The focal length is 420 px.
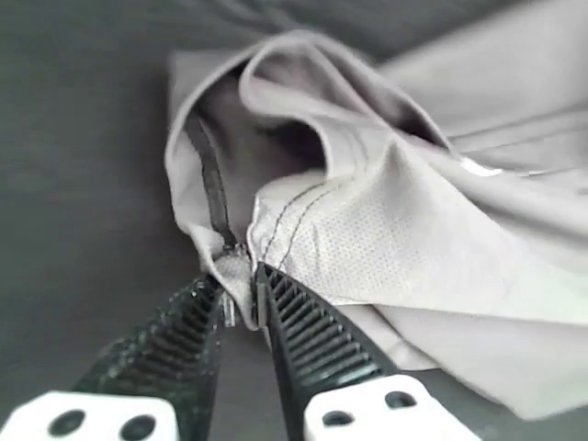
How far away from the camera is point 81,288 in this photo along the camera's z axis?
0.548 feet

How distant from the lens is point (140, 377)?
83 millimetres

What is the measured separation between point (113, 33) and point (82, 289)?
0.097m

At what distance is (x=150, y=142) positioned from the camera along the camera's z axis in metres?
0.145

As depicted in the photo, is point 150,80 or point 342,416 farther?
point 150,80

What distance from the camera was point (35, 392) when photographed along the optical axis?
0.187 m

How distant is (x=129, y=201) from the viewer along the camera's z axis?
15.3cm

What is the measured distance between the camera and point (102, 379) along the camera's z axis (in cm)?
8.1

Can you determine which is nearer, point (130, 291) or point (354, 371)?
point (354, 371)

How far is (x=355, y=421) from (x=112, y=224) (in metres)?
0.117

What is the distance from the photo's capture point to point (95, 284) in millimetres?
166

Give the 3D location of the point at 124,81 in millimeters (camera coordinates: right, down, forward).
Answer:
(-52, -44, 138)

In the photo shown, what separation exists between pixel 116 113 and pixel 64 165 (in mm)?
28

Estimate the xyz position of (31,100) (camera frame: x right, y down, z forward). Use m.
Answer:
(-0.084, -0.038, 0.139)

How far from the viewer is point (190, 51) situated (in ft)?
0.444

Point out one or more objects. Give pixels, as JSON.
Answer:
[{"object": "grey shirt", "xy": [386, 211]}]

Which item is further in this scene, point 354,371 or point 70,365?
point 70,365

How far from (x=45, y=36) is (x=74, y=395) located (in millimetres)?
112
